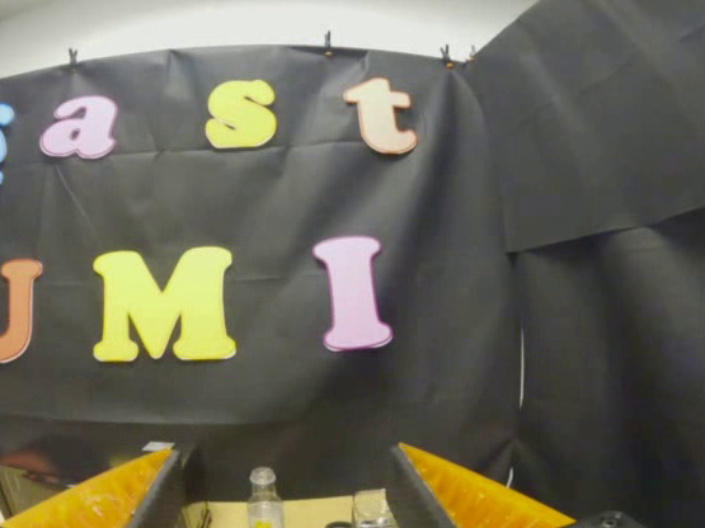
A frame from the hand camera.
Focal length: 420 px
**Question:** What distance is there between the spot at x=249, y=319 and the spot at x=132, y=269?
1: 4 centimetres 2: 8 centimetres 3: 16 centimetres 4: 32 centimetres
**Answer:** 4

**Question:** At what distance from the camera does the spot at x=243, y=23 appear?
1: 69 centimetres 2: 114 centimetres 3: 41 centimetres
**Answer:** 2

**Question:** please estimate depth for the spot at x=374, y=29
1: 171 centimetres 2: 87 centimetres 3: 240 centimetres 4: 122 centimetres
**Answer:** 4

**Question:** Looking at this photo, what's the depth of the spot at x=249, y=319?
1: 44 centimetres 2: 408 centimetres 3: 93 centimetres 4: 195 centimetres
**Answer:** 3

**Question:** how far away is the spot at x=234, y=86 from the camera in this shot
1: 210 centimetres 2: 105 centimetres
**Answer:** 2

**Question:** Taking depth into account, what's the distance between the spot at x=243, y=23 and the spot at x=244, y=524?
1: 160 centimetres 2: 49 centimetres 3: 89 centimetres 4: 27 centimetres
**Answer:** 1

